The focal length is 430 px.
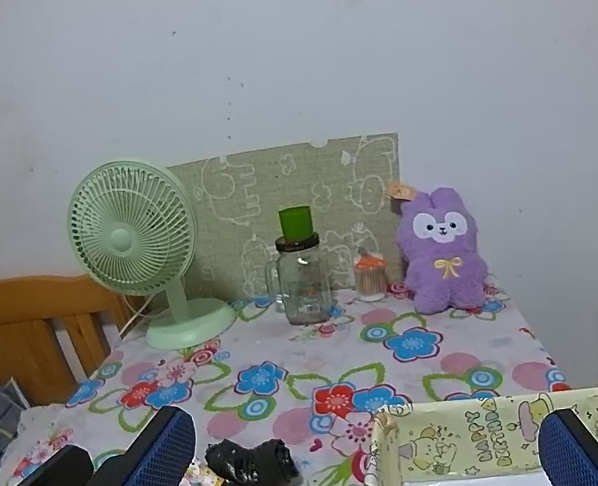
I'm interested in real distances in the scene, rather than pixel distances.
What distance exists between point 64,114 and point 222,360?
62.6 centimetres

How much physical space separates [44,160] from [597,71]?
1160 mm

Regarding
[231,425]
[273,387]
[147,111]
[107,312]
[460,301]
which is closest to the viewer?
[231,425]

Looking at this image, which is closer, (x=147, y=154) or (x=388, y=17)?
(x=388, y=17)

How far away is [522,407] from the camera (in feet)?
0.920

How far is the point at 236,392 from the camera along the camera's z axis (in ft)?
1.767

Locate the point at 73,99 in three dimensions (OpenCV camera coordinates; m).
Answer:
(-0.484, -0.311, 0.782)

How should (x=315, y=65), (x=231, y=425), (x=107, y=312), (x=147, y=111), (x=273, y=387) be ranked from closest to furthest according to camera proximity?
1. (x=231, y=425)
2. (x=273, y=387)
3. (x=315, y=65)
4. (x=147, y=111)
5. (x=107, y=312)

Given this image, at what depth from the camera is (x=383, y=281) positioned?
0.733 m

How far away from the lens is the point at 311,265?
678 millimetres

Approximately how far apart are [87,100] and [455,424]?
0.868 m

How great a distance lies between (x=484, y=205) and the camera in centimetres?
74.2

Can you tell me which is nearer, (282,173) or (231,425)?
(231,425)

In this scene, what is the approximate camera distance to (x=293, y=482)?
36.8cm

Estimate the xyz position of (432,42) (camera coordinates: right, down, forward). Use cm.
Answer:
(22.1, -36.3, 67.4)

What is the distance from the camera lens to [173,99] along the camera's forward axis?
2.503ft

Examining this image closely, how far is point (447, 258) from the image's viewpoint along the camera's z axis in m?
0.648

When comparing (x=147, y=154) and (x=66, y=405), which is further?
(x=147, y=154)

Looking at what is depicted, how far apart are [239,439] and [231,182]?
488 mm

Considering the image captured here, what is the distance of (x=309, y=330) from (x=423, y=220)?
26.2cm

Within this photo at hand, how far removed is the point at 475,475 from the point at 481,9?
0.736 m

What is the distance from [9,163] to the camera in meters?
0.838

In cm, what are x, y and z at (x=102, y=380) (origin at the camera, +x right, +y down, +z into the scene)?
(-33.0, 21.3, 62.4)
